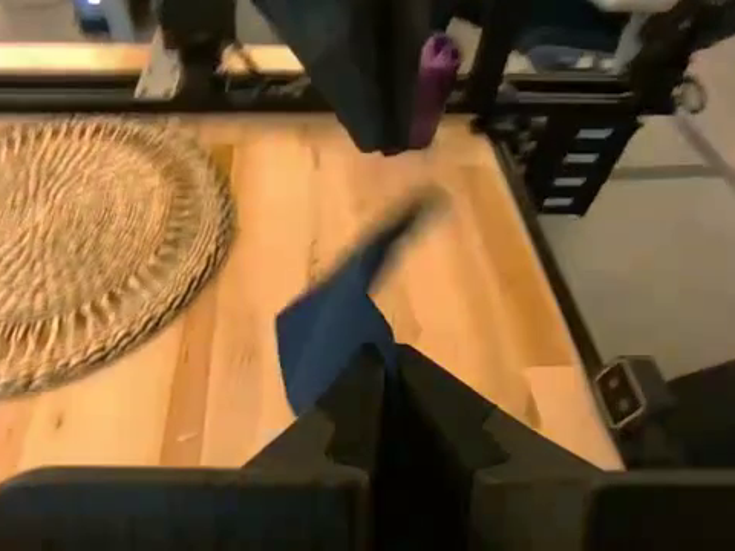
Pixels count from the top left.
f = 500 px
Q1. Between the spot at pixel [372, 436] and the spot at pixel [559, 409], which is further from where the shot was taken?
[A] the spot at pixel [372, 436]
[B] the spot at pixel [559, 409]
A1. [B] the spot at pixel [559, 409]

Q2. Compute the depth of the spot at pixel [366, 447] in camera coordinates.
[A] 9.8 cm
[B] 6.2 cm
A2. [B] 6.2 cm

Q3. What's the spatial distance between the spot at pixel [372, 436] and the spot at pixel [389, 286]?
[A] 42.0 cm
[B] 10.3 cm
[C] 16.5 cm
[D] 26.3 cm
A3. [A] 42.0 cm

Q4. What is the distance between the camera and the spot at pixel [721, 57]?
[A] 306.8 cm
[B] 1005.7 cm
[C] 555.5 cm
A4. [A] 306.8 cm

Q5. How far from the camera would you say the spot at pixel [689, 462] is?
[A] 36.8 cm
[B] 52.5 cm
A5. [A] 36.8 cm

